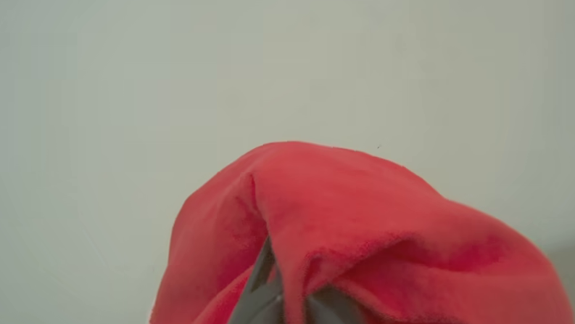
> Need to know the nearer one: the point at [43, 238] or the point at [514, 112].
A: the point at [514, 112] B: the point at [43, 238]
B: the point at [43, 238]
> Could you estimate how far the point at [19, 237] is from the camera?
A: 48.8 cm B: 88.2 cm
A: 48.8 cm
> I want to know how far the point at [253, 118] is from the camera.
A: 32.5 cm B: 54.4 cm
B: 54.4 cm
